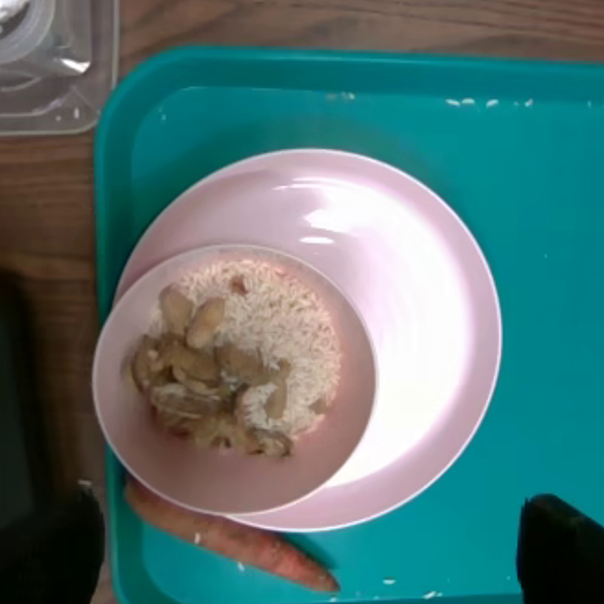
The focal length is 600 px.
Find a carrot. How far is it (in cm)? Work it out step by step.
Location: (240, 542)
Endpoints: (125, 497), (333, 577)
Apparent span = √((333 - 125)² + (577 - 497)²) = 223 px
Real span ≈ 11.6 cm
Distance from the camera = focal length · real span / apparent span = 600 · 11.6 / 223 = 31.2 cm
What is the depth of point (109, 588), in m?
0.319
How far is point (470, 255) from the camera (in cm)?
28.3
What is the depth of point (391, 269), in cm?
29.6
